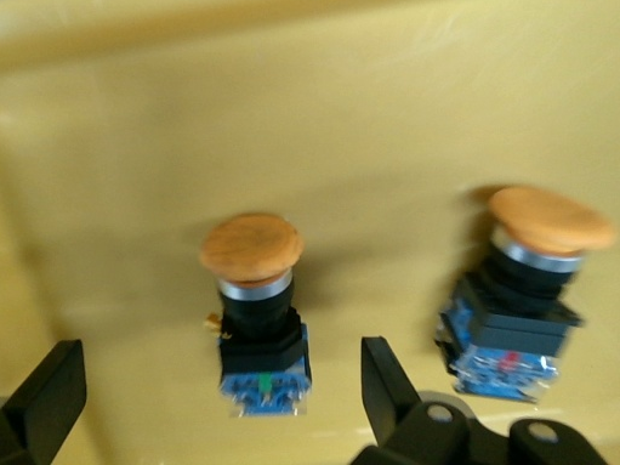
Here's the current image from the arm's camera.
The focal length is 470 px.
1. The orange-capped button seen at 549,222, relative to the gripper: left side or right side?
right
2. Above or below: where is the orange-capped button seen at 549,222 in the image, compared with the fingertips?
above
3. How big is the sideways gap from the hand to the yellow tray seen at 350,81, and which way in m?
0.047 m to the right
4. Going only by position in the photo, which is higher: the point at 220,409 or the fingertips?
the fingertips
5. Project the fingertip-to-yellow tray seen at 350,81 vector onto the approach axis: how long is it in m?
0.021 m
